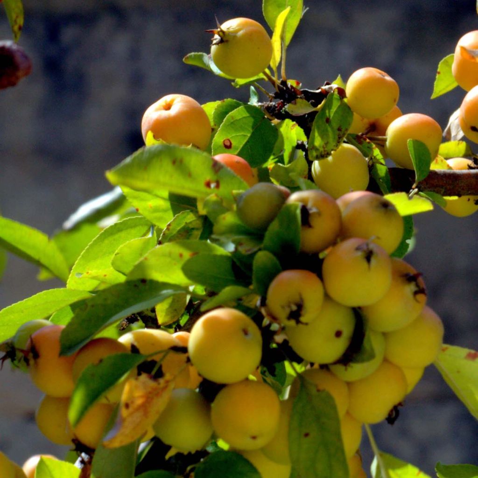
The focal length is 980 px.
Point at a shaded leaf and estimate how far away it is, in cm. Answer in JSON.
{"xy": [176, 172], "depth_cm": 35.0}
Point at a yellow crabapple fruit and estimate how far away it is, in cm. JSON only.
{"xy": [224, 345], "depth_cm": 32.1}
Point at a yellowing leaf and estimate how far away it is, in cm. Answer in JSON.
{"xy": [139, 407], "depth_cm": 31.9}
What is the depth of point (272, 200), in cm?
34.2
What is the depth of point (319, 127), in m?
0.420
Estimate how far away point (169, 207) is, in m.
0.412
